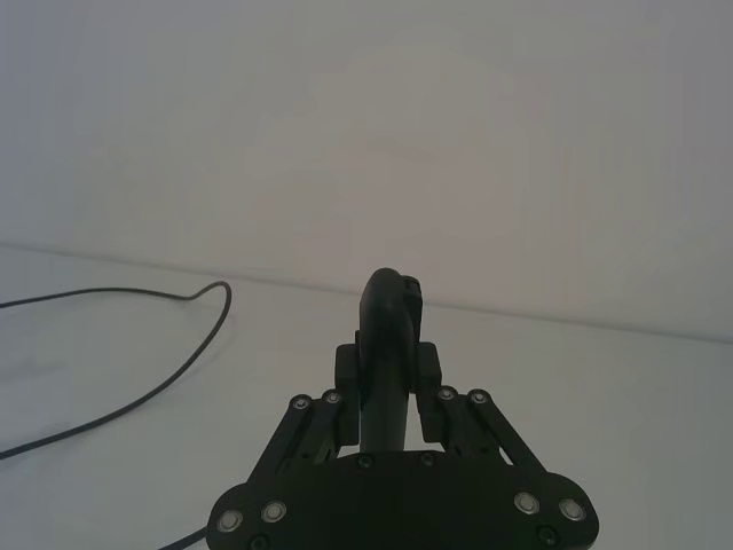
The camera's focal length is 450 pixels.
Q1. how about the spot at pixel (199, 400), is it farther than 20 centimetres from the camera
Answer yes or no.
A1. yes

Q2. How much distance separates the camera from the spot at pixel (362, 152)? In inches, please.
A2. It's about 18.7 inches away.

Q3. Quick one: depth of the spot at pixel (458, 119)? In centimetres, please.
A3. About 43.5 centimetres from the camera.

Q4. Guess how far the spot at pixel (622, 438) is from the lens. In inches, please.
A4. The depth is 13.7 inches.

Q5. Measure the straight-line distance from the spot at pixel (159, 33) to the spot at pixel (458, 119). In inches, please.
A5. 13.0 inches

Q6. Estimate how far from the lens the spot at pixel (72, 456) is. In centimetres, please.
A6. Estimated at 32.2 centimetres.

